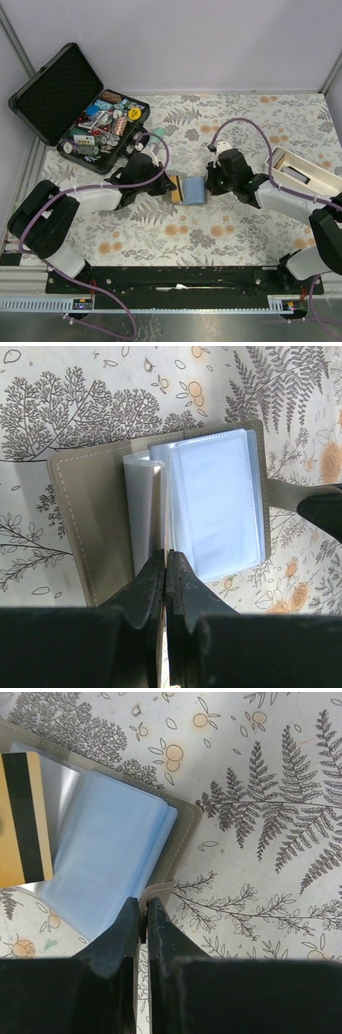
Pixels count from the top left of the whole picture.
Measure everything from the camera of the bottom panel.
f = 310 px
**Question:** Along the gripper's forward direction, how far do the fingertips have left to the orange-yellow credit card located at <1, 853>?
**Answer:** Looks like 4.3 cm.

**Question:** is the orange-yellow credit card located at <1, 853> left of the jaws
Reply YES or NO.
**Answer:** YES

